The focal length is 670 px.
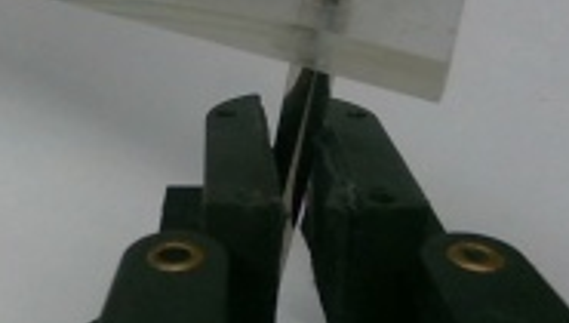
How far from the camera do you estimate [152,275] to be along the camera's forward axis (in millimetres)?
67

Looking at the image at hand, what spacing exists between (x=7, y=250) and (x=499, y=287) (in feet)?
0.357

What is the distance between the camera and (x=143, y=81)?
0.167m

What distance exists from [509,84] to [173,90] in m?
0.083

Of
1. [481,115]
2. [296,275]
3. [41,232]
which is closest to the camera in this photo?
[296,275]

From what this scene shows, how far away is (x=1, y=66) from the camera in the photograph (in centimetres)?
16.8

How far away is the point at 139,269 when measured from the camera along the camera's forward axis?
0.068 metres

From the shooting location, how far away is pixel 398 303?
0.076 meters

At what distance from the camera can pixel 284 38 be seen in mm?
74

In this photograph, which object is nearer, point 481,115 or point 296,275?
point 296,275

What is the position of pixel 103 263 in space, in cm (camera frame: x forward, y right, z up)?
(14.1, -3.9, -2.1)

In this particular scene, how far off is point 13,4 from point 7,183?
60 mm

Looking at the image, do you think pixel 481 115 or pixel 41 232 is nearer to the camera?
pixel 41 232

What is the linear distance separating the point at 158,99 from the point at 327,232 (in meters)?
0.094

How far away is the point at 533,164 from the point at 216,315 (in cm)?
11.4

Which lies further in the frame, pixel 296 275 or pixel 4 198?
pixel 4 198

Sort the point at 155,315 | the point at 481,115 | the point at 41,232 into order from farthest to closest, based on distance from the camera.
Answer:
the point at 481,115 > the point at 41,232 > the point at 155,315

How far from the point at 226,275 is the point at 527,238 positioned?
9.8 cm

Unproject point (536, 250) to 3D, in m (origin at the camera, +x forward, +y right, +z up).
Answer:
(0.146, 0.052, -0.018)

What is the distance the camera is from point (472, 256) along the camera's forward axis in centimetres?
7.4

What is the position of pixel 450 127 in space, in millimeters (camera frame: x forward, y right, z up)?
(162, 39, 8)

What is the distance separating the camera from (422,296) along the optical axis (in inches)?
2.82

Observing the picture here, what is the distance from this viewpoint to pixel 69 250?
0.465 feet
